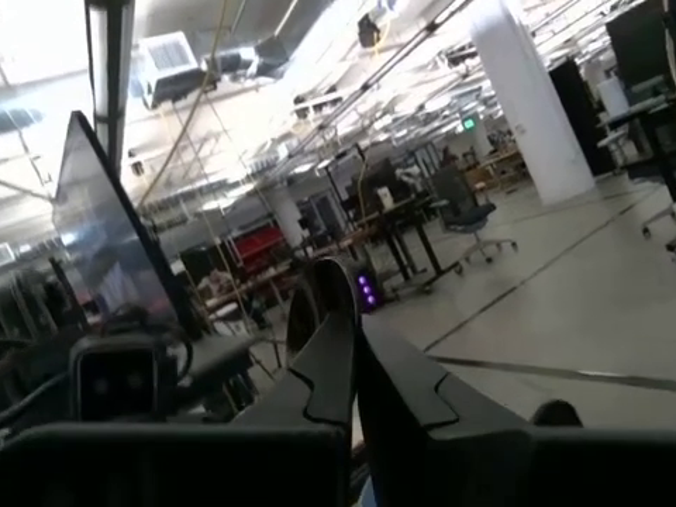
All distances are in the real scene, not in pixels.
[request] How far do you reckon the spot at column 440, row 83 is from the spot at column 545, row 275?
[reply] 3.23 m
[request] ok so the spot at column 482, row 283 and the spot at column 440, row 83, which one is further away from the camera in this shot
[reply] the spot at column 440, row 83
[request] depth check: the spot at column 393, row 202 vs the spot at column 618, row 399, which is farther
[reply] the spot at column 393, row 202
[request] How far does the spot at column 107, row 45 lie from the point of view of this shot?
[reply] 2.06 m
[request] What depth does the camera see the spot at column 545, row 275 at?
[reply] 3.78 m
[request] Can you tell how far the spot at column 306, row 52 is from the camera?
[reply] 4.52 m
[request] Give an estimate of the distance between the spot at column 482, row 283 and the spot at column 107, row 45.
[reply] 3.49 m
